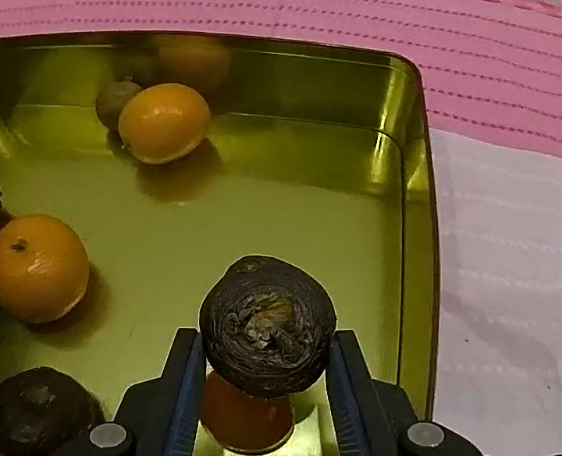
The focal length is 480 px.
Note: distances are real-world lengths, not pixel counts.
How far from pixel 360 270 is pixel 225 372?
90mm

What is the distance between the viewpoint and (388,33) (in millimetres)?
275

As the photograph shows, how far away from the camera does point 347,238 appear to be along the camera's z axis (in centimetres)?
19.7

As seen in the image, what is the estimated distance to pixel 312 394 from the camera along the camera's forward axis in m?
0.16

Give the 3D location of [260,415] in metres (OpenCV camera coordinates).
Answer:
(-0.006, 0.055, 0.134)

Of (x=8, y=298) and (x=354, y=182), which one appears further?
(x=354, y=182)

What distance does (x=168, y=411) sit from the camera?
0.282 ft

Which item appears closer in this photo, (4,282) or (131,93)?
(4,282)

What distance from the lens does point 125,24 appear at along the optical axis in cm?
28.4

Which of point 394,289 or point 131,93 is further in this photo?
point 131,93

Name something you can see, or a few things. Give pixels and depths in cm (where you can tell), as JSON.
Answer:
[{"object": "red tomato", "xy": [244, 418], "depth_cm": 13.4}, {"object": "gold tray", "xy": [412, 175]}, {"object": "dark wrinkled fruit", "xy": [268, 324], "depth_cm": 11.1}]

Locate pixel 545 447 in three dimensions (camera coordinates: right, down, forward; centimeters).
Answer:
(10.0, 8.3, 14.8)

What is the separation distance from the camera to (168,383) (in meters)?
0.10

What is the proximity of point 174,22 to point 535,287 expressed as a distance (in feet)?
0.84

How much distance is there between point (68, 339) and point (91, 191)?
0.07 m

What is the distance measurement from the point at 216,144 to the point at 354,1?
151 millimetres

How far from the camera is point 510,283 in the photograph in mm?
185

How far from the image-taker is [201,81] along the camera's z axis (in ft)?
0.71
